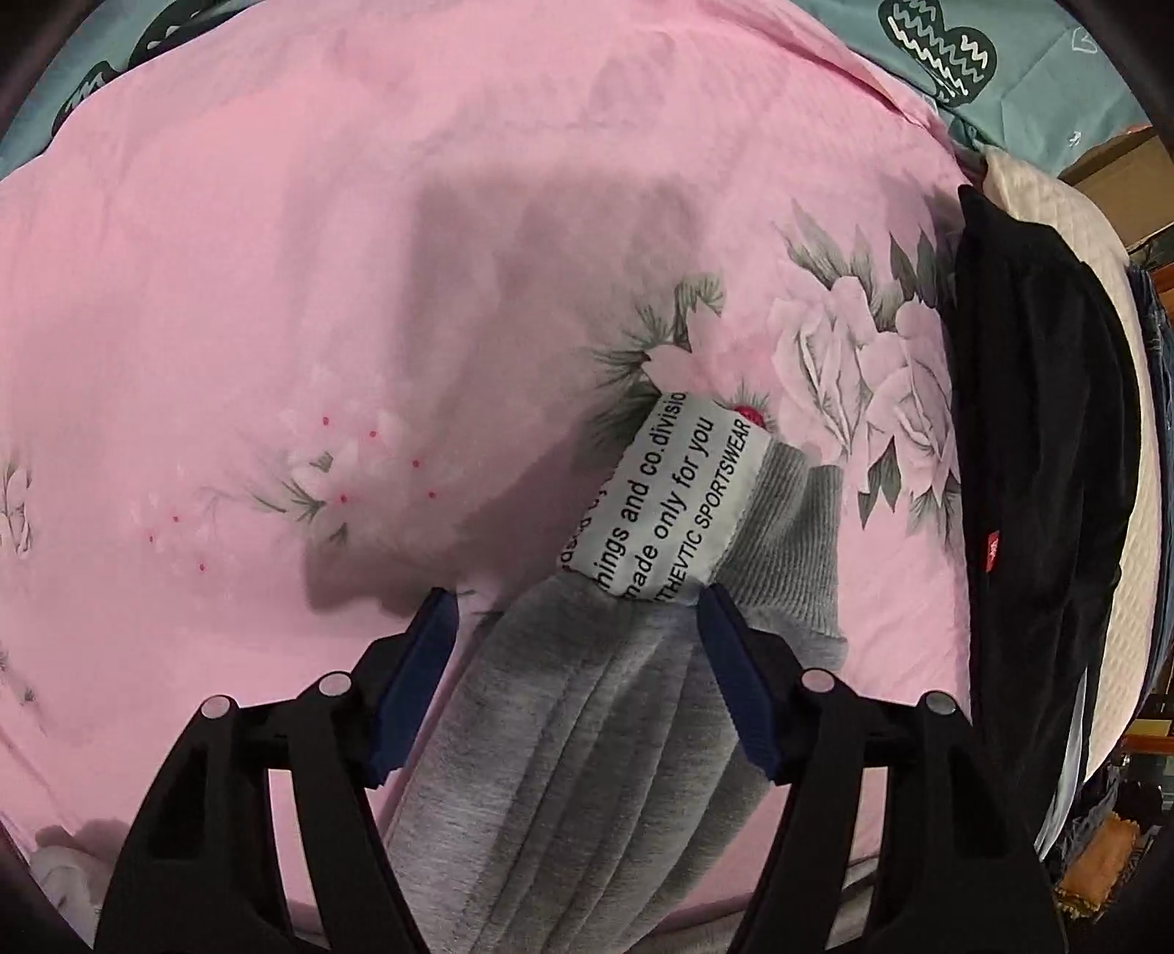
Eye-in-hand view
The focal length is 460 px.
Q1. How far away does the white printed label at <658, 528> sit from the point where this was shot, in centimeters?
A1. 11.5 centimeters

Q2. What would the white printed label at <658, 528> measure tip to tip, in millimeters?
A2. 57 millimeters

